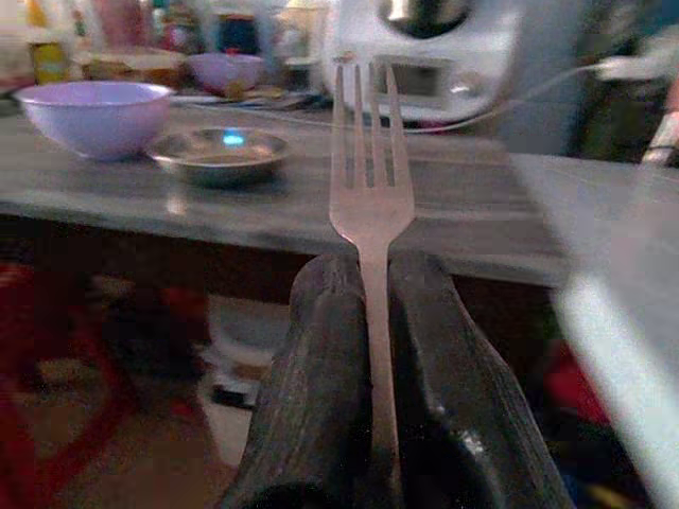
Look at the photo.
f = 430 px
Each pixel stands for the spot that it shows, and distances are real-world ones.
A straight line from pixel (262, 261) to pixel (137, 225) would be 4.3 in long.
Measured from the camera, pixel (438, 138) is 24.0 in away.
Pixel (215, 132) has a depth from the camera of 18.6 in.
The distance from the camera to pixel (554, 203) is 16.1 in.
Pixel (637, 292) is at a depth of 10.4 in.
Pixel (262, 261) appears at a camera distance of 13.5 in.
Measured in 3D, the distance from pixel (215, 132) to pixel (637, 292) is 16.3 in.
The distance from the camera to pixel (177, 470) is 34.4 in.
